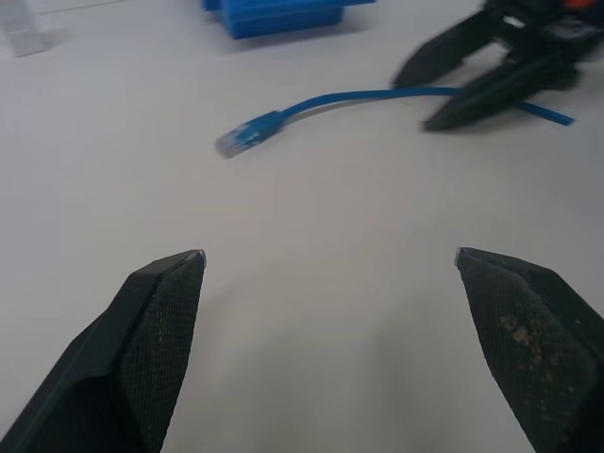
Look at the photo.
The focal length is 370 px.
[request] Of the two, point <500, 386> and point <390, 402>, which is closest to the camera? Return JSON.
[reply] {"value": "point <500, 386>"}
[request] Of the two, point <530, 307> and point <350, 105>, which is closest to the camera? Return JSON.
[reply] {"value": "point <530, 307>"}
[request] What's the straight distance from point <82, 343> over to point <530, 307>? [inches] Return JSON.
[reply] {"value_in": 3.1}
